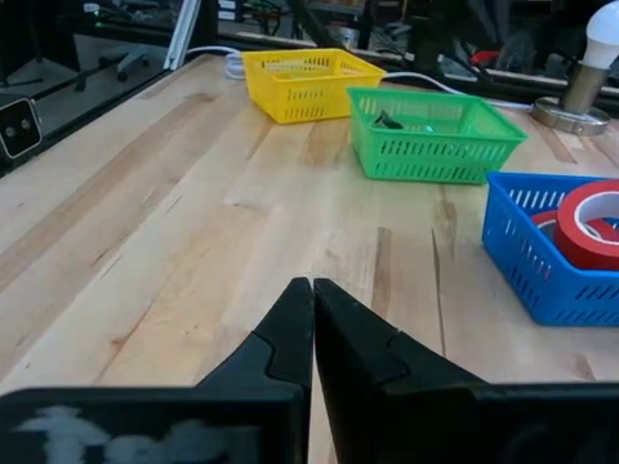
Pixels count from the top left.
Depth reading at point column 520, row 404? A rough figure will do.
4 centimeters
Depth reading at point column 297, row 71? A rough figure will do.
58 centimeters
Depth reading at point column 359, row 62? A rough figure will do.
56 centimeters
Depth reading at point column 552, row 80? A rough figure will do.
72 centimeters
Depth reading at point column 424, row 235? A rough figure will do.
35 centimeters
